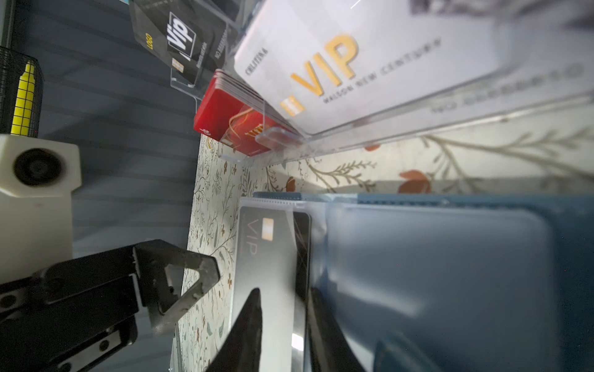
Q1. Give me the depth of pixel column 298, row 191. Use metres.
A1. Depth: 0.128 m.

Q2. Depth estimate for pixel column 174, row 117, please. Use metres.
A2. 0.553 m.

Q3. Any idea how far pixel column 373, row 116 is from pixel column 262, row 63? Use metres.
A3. The distance is about 0.044 m.

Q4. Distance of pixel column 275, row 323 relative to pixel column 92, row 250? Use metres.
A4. Around 0.592 m, point to point.

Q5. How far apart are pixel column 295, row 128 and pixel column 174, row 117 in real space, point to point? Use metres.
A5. About 0.557 m.

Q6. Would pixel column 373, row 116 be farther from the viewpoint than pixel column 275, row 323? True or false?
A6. false

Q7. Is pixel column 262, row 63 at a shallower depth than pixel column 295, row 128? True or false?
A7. true

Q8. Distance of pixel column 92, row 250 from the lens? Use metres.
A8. I'd estimate 0.488 m.

